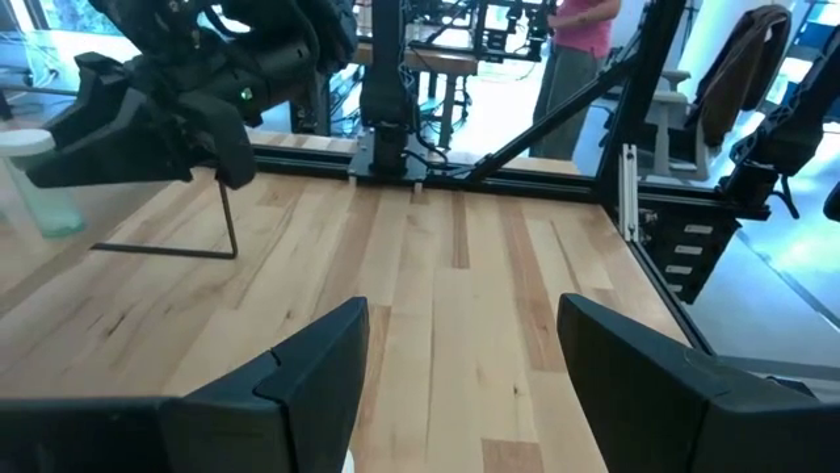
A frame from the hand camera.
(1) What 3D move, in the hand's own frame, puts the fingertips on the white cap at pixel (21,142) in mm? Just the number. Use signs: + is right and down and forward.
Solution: -237, -26, 144
